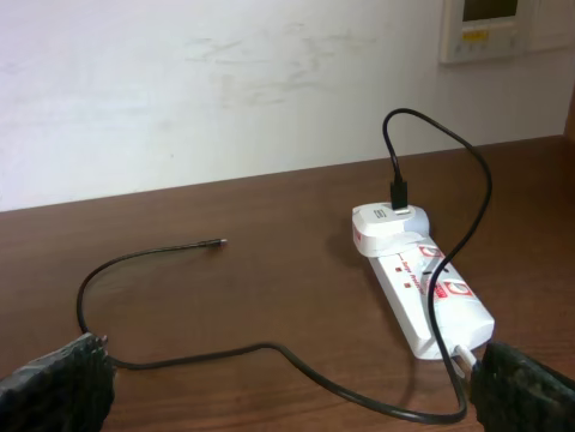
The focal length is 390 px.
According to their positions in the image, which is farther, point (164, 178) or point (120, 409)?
point (164, 178)

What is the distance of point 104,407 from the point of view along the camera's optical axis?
0.096m

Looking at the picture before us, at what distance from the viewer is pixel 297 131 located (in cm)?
60.6

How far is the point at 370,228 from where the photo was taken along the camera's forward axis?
0.360 metres

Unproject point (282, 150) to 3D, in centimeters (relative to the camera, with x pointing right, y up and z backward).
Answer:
(-0.8, 10.3, -61.8)

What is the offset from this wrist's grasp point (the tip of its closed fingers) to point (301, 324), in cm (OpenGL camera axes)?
(1.0, -6.0, -24.3)

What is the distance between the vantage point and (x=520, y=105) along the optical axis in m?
0.629

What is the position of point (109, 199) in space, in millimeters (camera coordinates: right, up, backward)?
(-274, 25, -605)

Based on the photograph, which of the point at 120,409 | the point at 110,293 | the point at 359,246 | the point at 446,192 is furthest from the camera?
the point at 446,192

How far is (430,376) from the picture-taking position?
0.280 m

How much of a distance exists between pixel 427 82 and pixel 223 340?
488 millimetres

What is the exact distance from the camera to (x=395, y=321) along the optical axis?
0.330 meters

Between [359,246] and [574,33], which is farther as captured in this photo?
[574,33]

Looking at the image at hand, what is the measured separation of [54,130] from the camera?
0.560 metres

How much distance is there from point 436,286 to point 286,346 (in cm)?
13.5

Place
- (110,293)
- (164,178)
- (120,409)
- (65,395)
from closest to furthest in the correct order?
(65,395), (120,409), (110,293), (164,178)

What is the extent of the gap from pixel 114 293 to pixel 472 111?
585 millimetres

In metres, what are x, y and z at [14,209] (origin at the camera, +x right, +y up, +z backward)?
(-0.422, 0.010, -0.607)

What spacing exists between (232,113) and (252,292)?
30.5cm

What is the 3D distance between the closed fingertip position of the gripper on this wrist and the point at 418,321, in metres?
0.229

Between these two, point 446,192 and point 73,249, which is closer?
point 73,249

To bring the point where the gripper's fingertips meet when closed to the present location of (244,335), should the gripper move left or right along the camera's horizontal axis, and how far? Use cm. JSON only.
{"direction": "left", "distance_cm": 3.8}

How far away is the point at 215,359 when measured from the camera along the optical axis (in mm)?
313

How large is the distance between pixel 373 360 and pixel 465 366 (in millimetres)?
66

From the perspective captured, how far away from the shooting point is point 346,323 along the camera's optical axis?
33.4 cm

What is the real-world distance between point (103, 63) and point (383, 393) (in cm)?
52.4

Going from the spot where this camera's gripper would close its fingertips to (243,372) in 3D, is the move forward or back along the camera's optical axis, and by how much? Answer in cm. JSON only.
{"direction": "forward", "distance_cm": 20.5}
